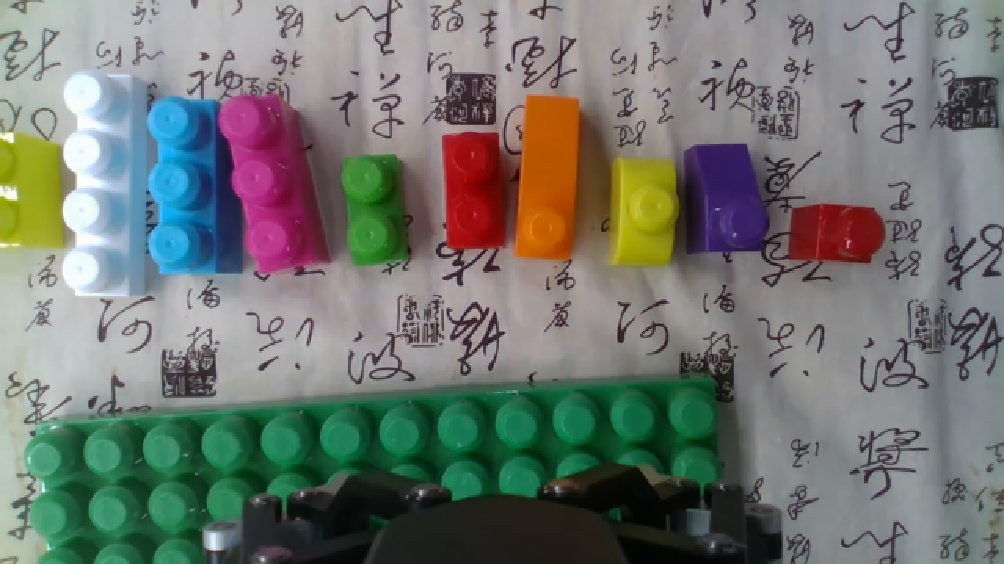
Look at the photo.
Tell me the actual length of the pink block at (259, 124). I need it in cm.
About 9.0 centimeters
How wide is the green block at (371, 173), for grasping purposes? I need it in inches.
About 1.2 inches
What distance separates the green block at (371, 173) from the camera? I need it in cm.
About 38.5 centimeters
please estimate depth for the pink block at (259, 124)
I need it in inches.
About 14.4 inches
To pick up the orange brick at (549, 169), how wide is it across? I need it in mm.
About 30 millimeters
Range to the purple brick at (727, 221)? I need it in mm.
About 371 millimeters
